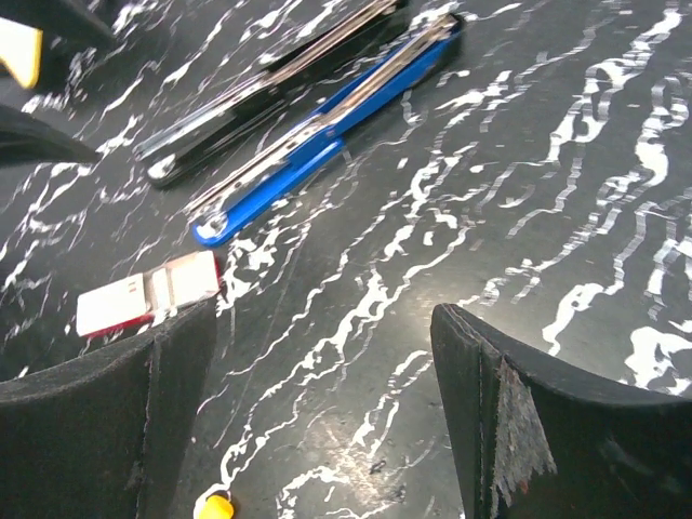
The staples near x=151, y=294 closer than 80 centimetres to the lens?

yep

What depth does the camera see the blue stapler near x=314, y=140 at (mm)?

roughly 348 millimetres

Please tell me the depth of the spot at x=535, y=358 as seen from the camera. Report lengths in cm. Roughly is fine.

roughly 9 centimetres

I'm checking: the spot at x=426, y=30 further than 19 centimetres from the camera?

yep

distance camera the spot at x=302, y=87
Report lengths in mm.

roughly 395 millimetres

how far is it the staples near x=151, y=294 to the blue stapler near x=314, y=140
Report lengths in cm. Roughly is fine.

roughly 19 centimetres

